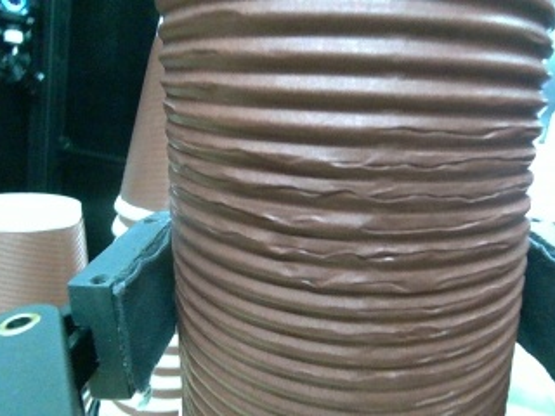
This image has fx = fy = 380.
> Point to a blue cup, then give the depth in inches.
There isn't a blue cup in this view.
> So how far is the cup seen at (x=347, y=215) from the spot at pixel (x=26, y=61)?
My estimate is 56.3 inches.
